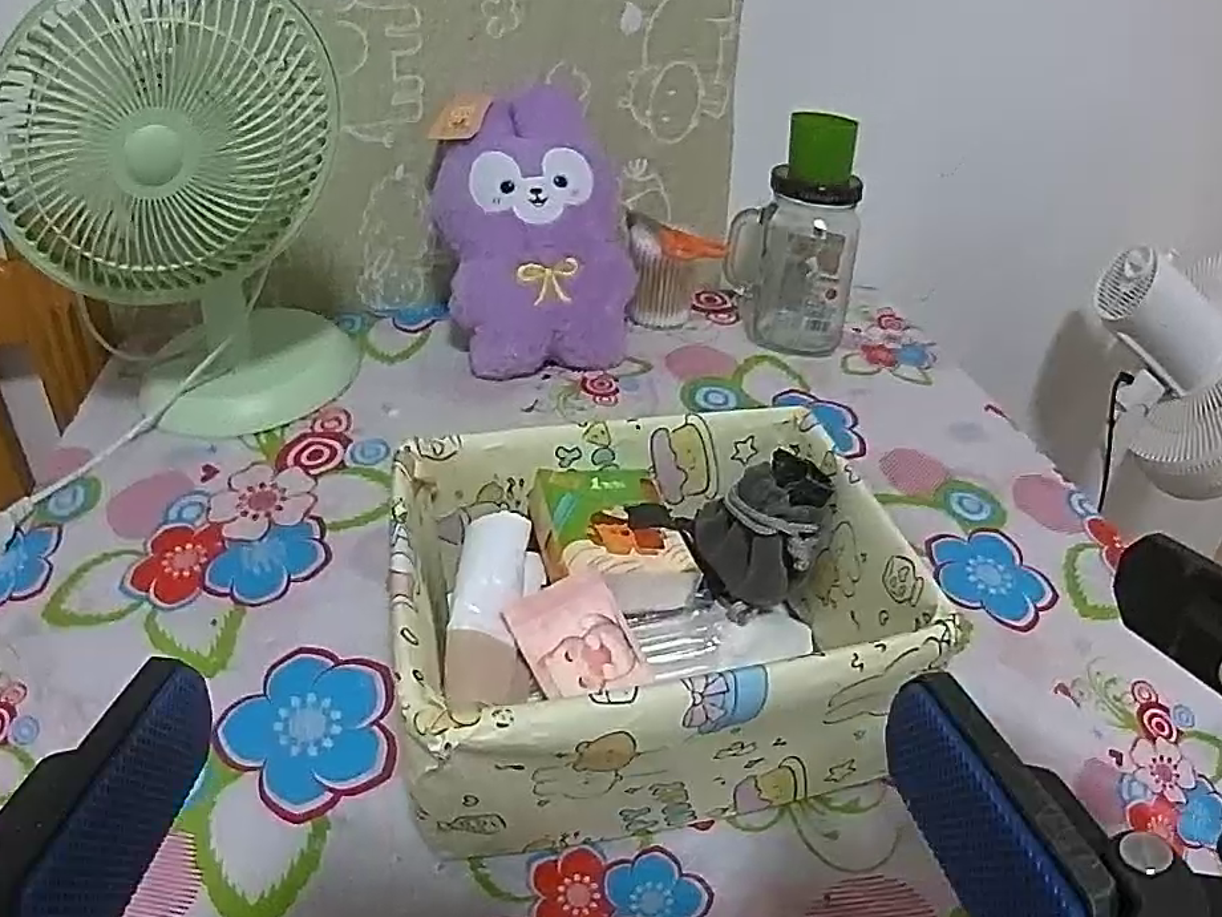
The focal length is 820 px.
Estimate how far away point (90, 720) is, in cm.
33.1
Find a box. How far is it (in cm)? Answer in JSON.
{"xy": [522, 778], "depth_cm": 24.4}
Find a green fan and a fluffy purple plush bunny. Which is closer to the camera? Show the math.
Green fan: at (161, 112), depth ≈ 37.5 cm
Fluffy purple plush bunny: at (530, 213), depth ≈ 56.9 cm
Comparison: 37.5 < 56.9
Closer: green fan
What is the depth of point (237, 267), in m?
0.476
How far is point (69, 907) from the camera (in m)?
0.066
